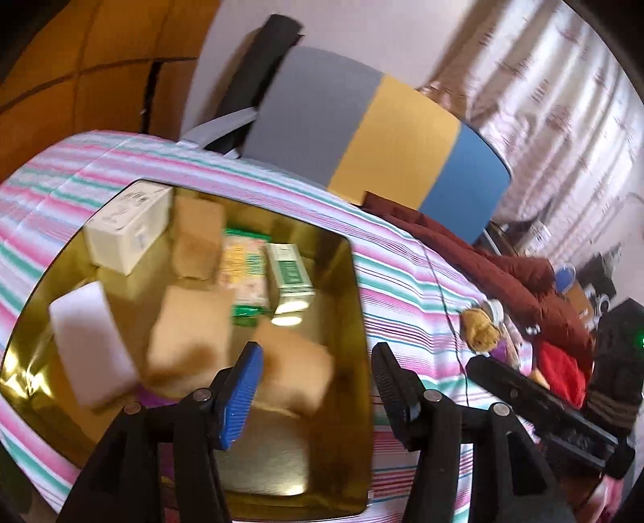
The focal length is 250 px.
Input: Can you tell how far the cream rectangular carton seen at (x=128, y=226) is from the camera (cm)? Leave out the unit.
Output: 16.5
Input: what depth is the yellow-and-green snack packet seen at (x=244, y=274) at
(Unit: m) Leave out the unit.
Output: 0.229
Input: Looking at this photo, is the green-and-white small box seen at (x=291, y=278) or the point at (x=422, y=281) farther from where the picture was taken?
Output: point at (x=422, y=281)
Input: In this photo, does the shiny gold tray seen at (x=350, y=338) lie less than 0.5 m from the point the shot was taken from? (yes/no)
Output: Yes.
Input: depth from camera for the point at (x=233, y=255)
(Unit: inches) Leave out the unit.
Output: 9.4
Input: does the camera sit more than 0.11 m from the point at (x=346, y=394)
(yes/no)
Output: Yes.
